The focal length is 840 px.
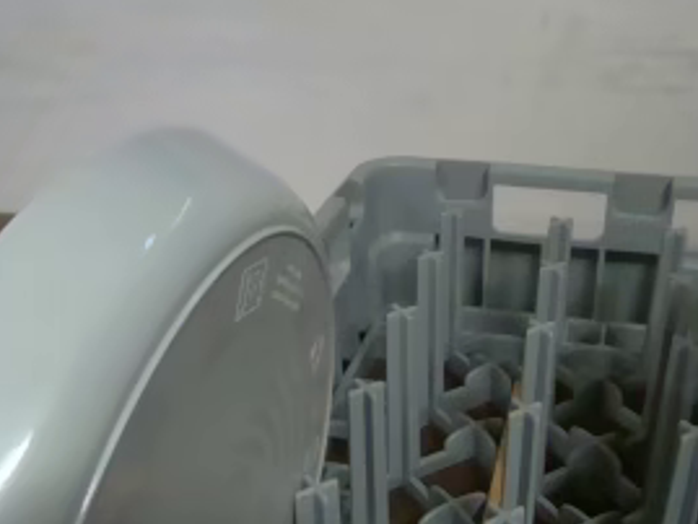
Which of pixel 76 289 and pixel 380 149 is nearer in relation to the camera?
pixel 76 289

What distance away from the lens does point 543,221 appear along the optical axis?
47.4cm

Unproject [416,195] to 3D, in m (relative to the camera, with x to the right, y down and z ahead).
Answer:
(0.038, -0.036, 0.470)

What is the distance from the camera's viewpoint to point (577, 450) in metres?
0.350

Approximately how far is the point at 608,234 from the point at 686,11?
7.39 inches

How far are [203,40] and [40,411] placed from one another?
0.538 metres

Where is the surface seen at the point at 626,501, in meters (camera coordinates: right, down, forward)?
(0.114, 0.098, 0.330)

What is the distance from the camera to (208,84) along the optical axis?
0.622m

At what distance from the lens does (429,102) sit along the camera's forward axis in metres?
0.597

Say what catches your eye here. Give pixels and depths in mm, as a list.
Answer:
- plate (92,437): 106 mm

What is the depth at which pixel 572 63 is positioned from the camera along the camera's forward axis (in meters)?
0.567

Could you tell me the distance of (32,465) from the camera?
99 millimetres

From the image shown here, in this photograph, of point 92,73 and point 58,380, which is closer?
point 58,380

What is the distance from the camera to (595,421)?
380 millimetres

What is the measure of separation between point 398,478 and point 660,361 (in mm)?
154

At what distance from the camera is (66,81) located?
0.640 m

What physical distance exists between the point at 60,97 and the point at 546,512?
0.483m

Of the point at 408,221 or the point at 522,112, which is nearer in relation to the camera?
the point at 408,221
